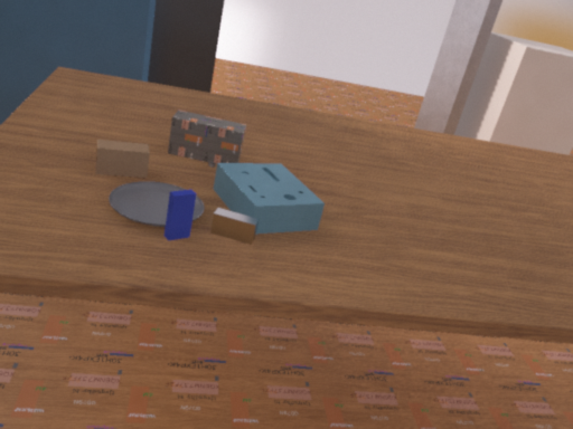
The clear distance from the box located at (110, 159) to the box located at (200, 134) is 10 cm.
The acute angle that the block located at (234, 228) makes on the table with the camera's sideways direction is 11°.
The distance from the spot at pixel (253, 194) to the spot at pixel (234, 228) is 8 cm.
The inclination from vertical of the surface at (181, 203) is 0°.
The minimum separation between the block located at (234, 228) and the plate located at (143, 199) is 3 cm.
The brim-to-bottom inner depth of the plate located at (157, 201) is 1 cm.
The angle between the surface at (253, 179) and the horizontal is 1°.
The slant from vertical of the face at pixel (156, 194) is 88°.
